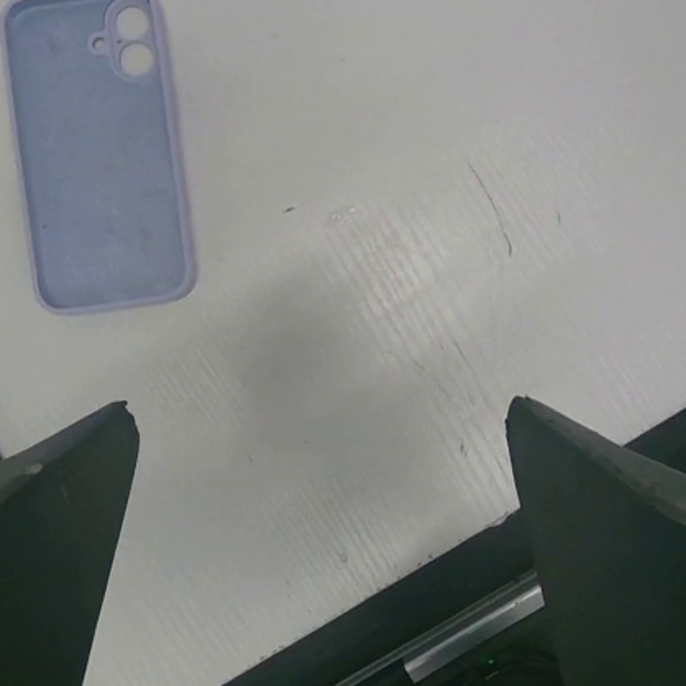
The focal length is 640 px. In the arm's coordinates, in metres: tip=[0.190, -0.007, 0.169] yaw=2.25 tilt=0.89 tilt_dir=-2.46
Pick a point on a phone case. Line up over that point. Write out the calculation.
Phone case: pixel (92, 117)
Where the gripper would land: (326, 381)
Offset right in the picture ≈ -0.110 m
Offset up in the picture ≈ 0.125 m
Picture right, in the arm's axes = (cos(yaw), sin(yaw)) = (cos(2.25), sin(2.25)) = (-0.628, 0.778)
Picture up, in the arm's axes = (-sin(yaw), cos(yaw)) = (-0.778, -0.628)
Move = offset right * picture right + offset up * picture up = -0.110 * (-0.628, 0.778) + 0.125 * (-0.778, -0.628) = (-0.028, -0.164) m
New position = tip + move = (0.190, -0.007) + (-0.028, -0.164) = (0.162, -0.171) m
Length of the move = sqrt((-0.028)^2 + (-0.164)^2) = 0.166 m
Lined up before the move (within 0.02 m)? 0.166 >= 0.02, so no
